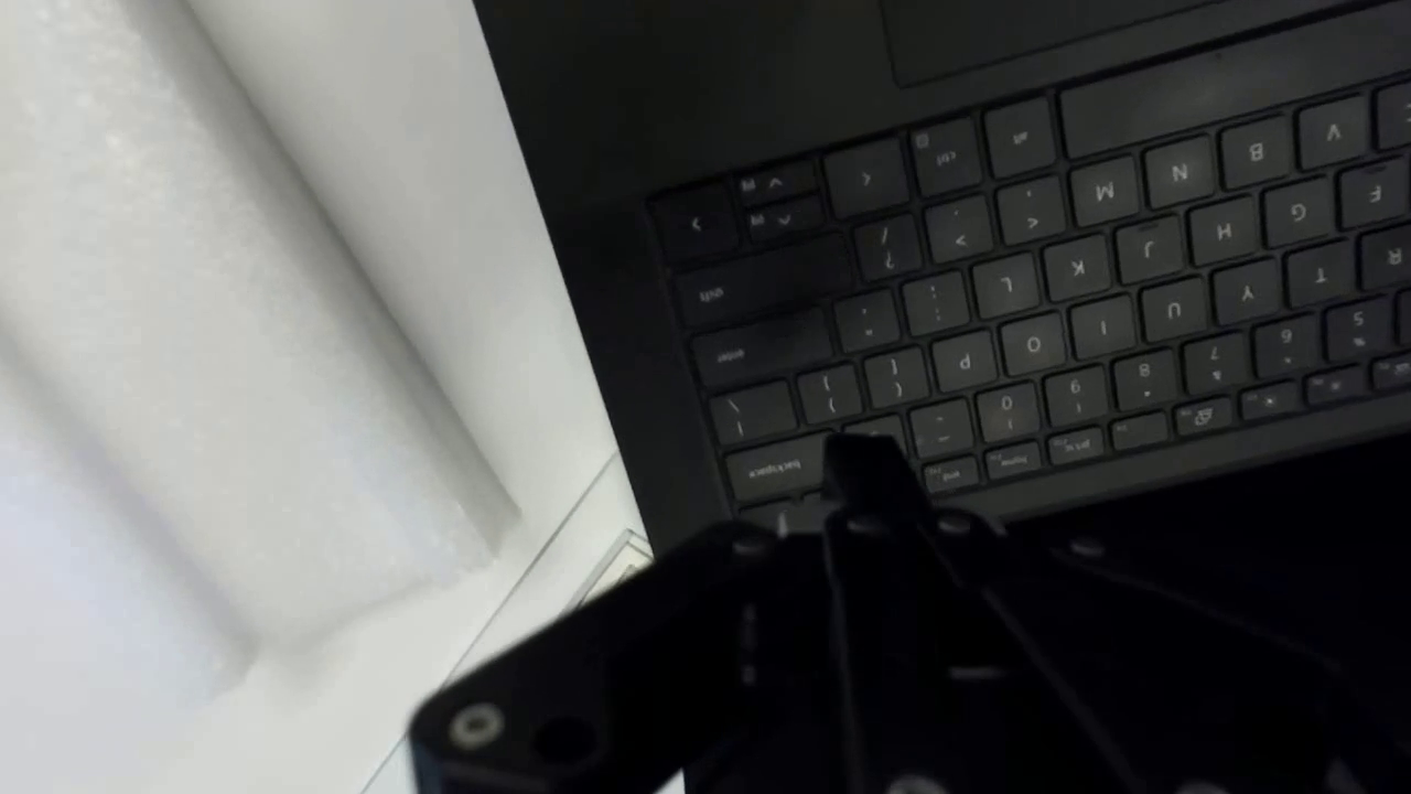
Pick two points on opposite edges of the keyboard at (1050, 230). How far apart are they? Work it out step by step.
Actual size ≈ 10.6 cm
Opposite edges: (1018, 97), (1106, 459)
Size in pixels = √((1106 − 1018)² + (459 − 97)²) = 373 px
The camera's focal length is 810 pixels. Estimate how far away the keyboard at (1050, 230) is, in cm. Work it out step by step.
Distance = focal length × actual size / size in pixels = 810 × 10.6 / 373 = 23.0 cm
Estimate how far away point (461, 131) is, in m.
0.21
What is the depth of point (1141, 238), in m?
0.22
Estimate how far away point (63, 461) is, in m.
0.23
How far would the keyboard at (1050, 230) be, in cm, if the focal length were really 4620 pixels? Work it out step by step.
Distance = focal length × actual size / size in pixels = 4620 × 10.6 / 373 = 131.3 cm
